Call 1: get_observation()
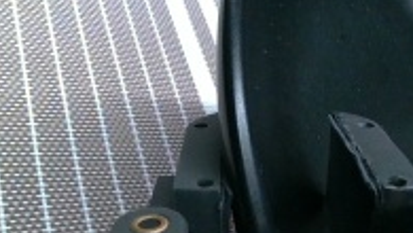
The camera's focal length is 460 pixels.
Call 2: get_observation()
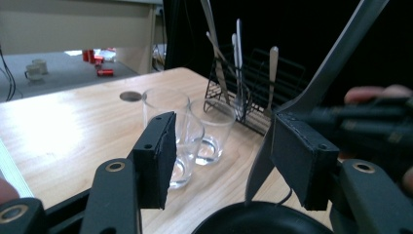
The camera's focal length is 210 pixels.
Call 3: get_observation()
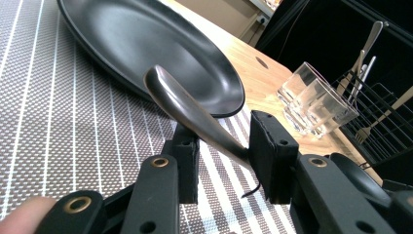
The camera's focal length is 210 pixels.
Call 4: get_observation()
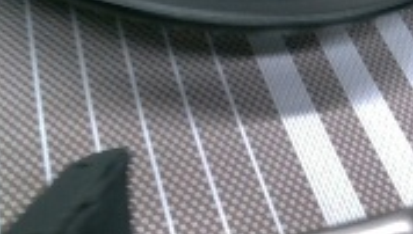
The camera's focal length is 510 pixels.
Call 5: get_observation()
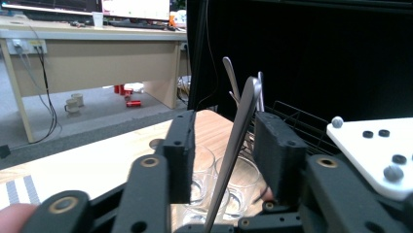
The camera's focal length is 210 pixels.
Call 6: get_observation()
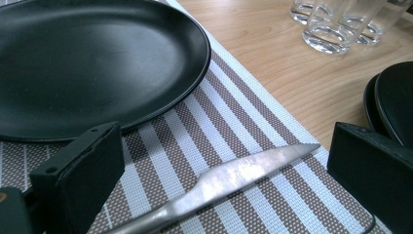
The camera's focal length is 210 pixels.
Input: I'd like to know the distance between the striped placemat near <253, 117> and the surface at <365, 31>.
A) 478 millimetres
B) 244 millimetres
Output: B
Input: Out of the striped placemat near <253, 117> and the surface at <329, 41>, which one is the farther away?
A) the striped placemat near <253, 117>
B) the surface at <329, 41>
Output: B
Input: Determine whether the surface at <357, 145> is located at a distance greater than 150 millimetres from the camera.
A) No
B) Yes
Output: A
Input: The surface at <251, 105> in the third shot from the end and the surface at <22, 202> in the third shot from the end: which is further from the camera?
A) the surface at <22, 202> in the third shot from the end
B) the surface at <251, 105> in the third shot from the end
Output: B
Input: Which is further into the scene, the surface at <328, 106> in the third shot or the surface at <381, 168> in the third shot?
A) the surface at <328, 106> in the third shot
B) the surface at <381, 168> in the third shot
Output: B
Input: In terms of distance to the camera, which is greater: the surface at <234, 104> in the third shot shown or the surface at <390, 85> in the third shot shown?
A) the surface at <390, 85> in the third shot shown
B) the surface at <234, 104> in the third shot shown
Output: A
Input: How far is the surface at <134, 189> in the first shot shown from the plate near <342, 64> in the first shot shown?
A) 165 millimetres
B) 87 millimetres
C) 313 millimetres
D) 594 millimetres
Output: B
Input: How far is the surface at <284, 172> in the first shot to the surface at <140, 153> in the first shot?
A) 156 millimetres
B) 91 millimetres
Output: B
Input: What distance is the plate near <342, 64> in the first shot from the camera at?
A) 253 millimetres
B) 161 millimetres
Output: B
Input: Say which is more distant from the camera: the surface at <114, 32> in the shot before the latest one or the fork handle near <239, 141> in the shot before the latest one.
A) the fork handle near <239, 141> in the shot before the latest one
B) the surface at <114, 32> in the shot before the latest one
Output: B
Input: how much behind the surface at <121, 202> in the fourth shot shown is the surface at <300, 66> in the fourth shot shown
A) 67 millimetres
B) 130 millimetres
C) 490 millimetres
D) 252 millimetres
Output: A
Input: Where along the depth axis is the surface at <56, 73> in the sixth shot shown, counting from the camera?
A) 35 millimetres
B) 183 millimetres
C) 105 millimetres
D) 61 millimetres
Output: B
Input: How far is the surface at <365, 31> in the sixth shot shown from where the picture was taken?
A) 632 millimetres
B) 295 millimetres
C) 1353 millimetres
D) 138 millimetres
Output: B
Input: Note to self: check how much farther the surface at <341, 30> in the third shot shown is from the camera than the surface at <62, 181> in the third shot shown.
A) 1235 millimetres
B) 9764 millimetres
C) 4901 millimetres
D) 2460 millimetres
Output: A
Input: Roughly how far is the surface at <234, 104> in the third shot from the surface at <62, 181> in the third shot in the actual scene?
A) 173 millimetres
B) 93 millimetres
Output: A
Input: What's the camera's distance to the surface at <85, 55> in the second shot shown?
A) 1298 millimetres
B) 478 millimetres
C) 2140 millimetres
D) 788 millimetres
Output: C
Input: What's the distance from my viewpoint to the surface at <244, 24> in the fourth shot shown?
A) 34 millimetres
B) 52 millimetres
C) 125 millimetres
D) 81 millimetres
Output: C
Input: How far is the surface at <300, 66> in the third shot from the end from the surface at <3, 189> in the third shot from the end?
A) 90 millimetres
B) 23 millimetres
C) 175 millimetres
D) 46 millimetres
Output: A
